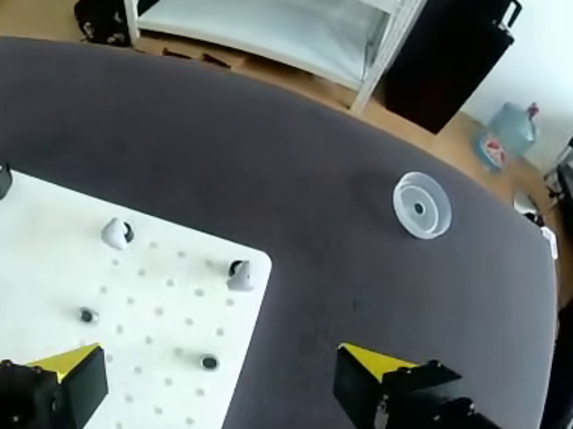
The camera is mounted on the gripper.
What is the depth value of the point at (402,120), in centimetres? Maybe 150.2 cm.
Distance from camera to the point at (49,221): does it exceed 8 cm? Yes.
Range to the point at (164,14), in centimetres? Depth: 124.9 cm.
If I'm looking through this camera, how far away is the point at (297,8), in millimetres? The camera is 1482 mm from the point at (297,8).
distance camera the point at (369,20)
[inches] I'd say 57.3 in.
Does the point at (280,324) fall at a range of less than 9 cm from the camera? No.
